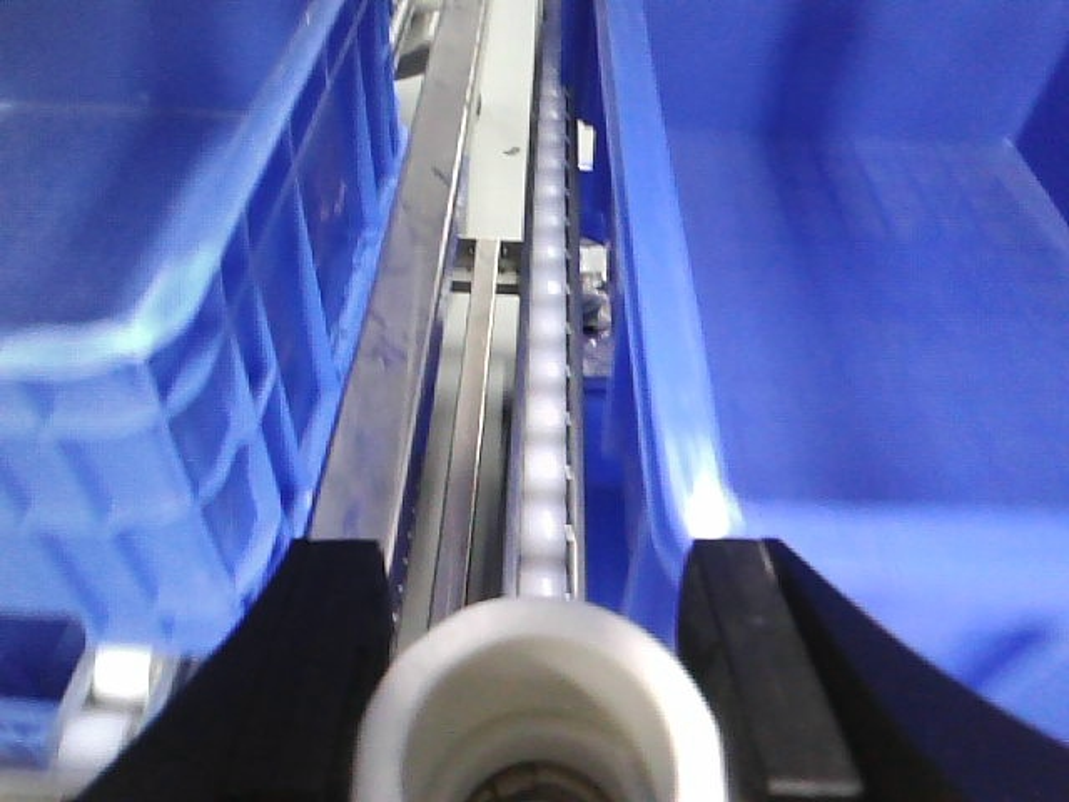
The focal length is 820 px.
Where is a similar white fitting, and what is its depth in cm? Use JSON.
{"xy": [543, 702], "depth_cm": 9.4}
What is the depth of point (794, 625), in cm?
9.2
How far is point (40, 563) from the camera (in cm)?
28.3
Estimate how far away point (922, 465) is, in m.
0.410
